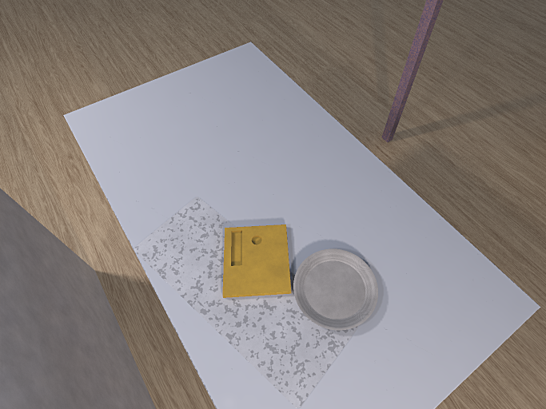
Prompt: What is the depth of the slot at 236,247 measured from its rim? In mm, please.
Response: 7

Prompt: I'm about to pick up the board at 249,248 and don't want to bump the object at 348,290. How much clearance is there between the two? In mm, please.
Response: 6

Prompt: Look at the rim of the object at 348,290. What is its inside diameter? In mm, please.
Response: 178

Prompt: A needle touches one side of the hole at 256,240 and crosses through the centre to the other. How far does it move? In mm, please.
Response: 24

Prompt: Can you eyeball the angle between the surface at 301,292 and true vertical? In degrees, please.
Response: 63

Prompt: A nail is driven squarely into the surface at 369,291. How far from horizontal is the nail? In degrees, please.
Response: 62

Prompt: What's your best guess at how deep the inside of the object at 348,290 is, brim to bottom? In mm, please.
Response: 11

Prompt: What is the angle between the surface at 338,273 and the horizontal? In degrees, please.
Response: 0

